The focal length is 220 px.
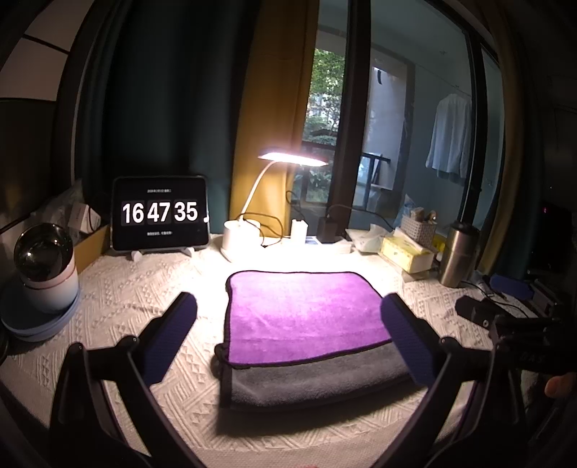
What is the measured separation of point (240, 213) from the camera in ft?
1.910

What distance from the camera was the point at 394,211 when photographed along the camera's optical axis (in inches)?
94.17

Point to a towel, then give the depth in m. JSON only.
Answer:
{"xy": [303, 310], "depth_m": 0.360}

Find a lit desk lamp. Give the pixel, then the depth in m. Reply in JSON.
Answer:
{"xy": [234, 239], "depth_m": 0.509}

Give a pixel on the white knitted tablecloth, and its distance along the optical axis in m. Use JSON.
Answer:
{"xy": [144, 295], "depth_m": 0.318}

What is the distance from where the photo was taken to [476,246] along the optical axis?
41.3 centimetres

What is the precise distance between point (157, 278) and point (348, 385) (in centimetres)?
37.7

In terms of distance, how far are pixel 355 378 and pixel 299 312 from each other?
0.157 m

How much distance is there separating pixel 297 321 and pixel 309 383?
5.08 inches

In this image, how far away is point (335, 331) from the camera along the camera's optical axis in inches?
12.40

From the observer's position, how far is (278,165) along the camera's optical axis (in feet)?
1.709

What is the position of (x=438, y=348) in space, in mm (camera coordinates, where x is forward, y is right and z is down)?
(61, 58, 44)

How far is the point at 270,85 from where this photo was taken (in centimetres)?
44.1

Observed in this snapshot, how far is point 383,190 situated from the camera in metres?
2.314

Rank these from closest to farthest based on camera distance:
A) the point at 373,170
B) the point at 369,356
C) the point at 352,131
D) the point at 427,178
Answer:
1. the point at 369,356
2. the point at 352,131
3. the point at 427,178
4. the point at 373,170

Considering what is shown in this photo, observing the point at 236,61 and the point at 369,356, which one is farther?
the point at 236,61

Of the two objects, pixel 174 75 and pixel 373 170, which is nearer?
pixel 174 75

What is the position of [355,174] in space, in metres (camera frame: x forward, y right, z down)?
(0.720, 0.234, -0.200)

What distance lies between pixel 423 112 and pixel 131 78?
101.44 inches

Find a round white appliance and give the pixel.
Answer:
[46, 266]

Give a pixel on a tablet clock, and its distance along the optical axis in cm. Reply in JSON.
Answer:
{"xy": [161, 212], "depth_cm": 46.6}

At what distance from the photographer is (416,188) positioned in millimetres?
2115
